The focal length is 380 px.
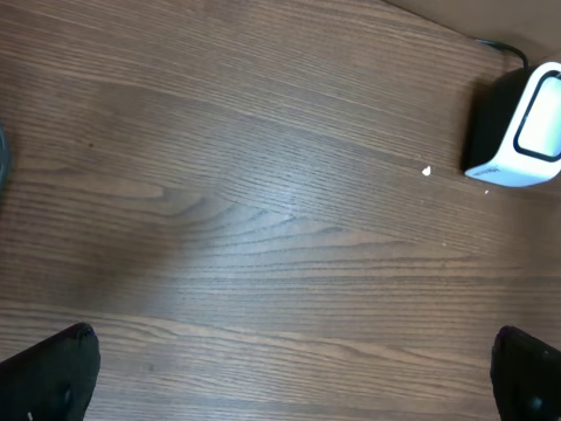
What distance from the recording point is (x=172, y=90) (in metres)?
0.362

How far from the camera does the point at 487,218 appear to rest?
1.502ft

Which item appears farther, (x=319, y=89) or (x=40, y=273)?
(x=319, y=89)

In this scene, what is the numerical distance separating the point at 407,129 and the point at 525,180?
0.148 metres

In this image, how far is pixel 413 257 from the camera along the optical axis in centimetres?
43.2

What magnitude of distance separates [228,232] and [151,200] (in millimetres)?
78

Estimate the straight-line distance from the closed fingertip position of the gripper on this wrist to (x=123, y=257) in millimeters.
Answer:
297

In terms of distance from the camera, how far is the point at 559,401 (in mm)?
71

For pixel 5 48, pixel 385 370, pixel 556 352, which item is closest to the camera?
pixel 556 352

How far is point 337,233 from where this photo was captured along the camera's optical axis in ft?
1.336

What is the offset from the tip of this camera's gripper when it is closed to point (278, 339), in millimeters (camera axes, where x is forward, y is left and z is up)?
(298, 3, -100)

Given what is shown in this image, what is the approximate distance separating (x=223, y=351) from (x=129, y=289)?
0.110 metres

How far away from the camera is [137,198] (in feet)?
1.166

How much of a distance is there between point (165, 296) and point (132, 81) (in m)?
0.203

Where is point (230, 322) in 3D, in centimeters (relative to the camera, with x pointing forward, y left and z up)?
(38.0, 4.9, -11.1)

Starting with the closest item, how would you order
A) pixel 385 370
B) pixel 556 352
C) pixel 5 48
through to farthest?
pixel 556 352 → pixel 5 48 → pixel 385 370

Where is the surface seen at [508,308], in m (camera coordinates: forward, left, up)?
(0.469, -0.290, -0.124)

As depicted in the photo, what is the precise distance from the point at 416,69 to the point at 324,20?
0.120m

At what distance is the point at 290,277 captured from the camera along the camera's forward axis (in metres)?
0.395

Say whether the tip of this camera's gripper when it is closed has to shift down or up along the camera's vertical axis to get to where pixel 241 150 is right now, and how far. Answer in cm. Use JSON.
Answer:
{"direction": "up", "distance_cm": 9.4}

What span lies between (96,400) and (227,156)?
0.258m

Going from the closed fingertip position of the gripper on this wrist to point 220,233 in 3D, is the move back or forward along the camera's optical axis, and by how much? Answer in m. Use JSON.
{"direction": "forward", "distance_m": 0.281}

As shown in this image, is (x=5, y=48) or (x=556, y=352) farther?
(x=5, y=48)

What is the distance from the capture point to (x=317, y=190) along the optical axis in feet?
1.314

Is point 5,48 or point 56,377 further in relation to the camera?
point 5,48

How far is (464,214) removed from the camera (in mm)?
449

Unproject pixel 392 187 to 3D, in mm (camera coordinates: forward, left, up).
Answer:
(423, -125, 26)
